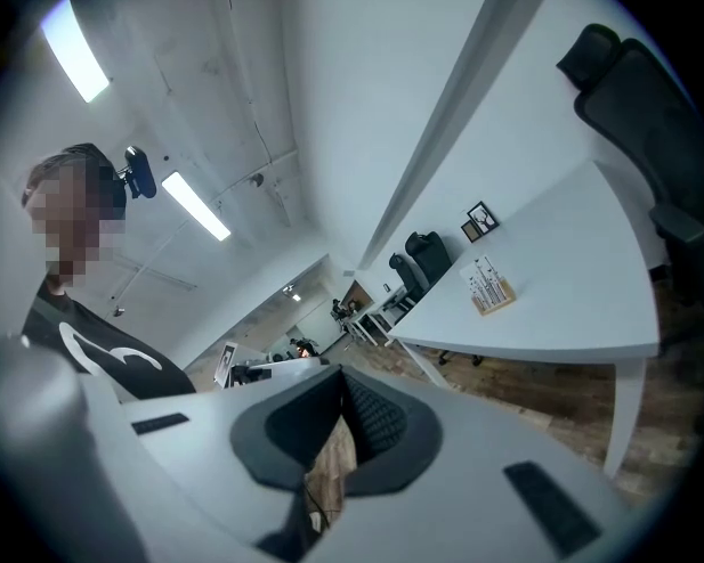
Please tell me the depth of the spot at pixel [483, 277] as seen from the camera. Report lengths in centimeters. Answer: Maybe 36.0 cm.
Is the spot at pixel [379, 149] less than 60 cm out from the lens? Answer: No
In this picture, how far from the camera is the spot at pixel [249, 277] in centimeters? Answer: The depth is 293.1 cm.
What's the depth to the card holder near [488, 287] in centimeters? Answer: Roughly 35.2 cm from the viewpoint.
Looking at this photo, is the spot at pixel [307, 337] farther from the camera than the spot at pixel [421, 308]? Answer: Yes
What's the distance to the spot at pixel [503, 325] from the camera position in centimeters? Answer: About 28.4 cm from the camera.
